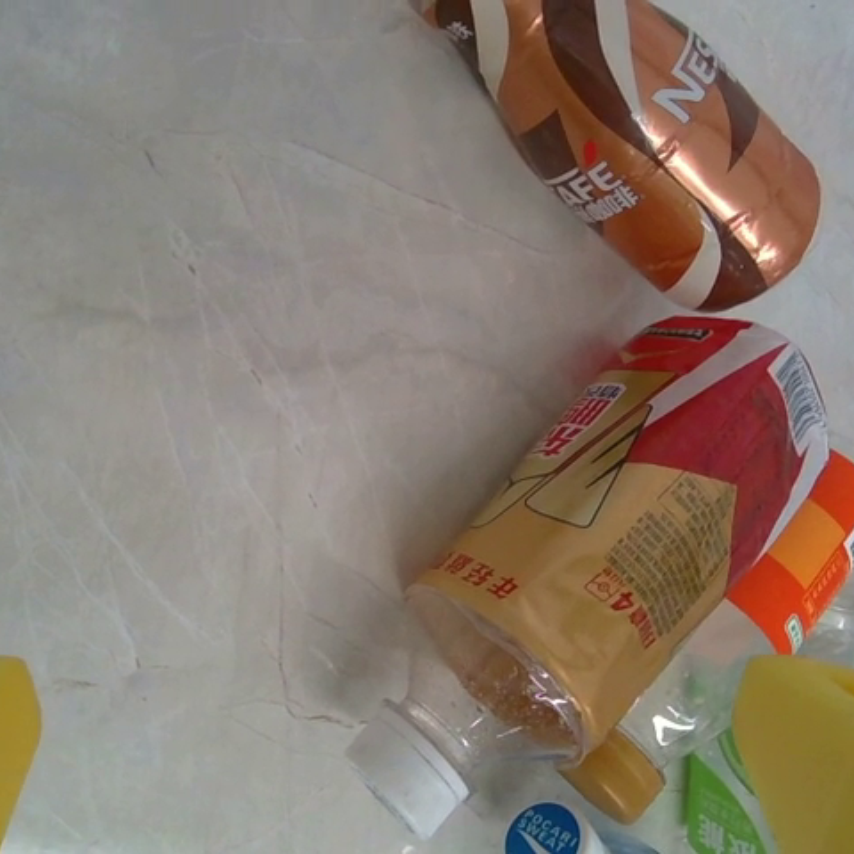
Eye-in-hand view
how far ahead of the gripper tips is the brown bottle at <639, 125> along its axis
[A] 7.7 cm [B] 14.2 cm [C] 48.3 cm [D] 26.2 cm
B
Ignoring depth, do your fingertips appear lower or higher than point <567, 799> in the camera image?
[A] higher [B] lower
A
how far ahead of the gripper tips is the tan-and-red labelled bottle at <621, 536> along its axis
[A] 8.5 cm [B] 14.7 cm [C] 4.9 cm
A
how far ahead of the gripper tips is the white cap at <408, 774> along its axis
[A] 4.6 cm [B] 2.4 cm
A
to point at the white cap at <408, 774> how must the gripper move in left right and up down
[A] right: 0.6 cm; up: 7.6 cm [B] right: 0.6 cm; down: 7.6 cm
B
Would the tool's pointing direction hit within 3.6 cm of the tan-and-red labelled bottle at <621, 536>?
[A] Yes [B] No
B
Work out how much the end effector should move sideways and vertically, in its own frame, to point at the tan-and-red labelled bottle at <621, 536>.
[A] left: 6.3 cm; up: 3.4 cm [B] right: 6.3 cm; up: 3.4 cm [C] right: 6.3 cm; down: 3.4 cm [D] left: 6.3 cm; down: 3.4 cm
C
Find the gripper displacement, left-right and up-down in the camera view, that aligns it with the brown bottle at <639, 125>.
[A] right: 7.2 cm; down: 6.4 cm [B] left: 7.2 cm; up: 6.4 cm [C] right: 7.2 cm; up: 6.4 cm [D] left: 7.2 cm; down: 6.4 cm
C
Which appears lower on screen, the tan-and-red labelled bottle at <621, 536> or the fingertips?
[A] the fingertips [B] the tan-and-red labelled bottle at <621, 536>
A
